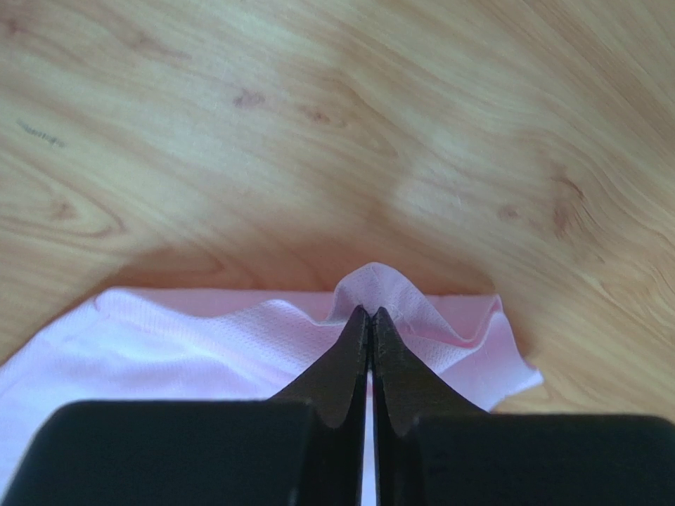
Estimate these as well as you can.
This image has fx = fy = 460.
Let me know the depth of pixel (98, 204). (Unit: millimetres) 163 mm
I need to know: is pixel (93, 284) nearer the camera than pixel (368, 87) is? nope
In this image, is pixel (194, 285) over 100 mm away from the camera? yep
Could you figure out which of pixel (152, 30) and pixel (325, 247) is farther away? pixel (325, 247)
What distance is there between pixel (93, 284) and pixel (368, 87) (millimetres)? 127 mm
is pixel (602, 249) further away than 91 mm from cam yep
What is the direct line distance between pixel (152, 30) and pixel (194, 285) (millimetres)? 90 mm
